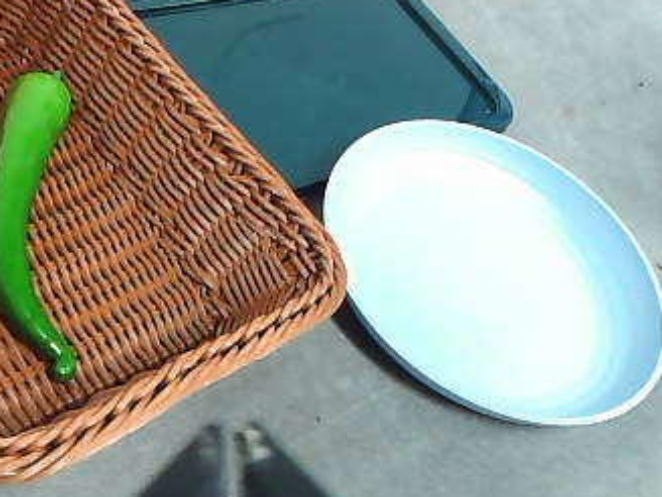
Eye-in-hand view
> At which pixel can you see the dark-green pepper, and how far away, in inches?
(x=11, y=213), 15.3 in
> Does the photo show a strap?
No
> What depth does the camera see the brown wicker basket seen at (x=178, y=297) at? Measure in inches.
16.6 in
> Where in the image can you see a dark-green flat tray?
(x=309, y=55)
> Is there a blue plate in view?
Yes
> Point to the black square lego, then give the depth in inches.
Not in view
